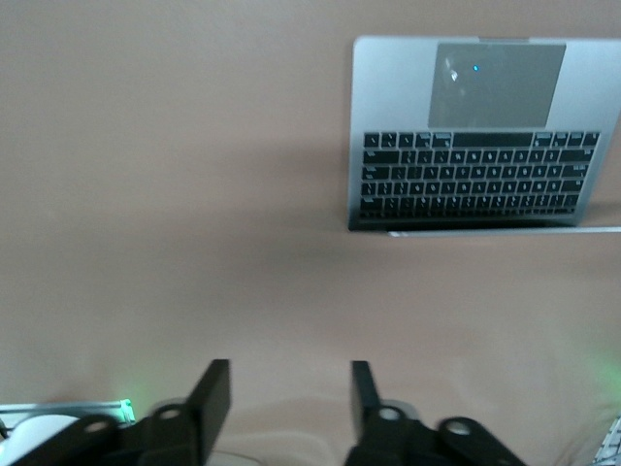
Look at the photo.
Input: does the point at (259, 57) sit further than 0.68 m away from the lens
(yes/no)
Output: No
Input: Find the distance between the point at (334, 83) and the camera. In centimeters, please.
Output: That's 38.6 cm.
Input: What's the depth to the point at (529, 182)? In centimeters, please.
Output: 44.2 cm from the camera.
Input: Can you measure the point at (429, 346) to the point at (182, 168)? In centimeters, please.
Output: 41.4 cm or so.
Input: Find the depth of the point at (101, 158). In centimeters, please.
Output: It's about 40.0 cm away.
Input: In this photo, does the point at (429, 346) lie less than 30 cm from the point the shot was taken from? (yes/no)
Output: No
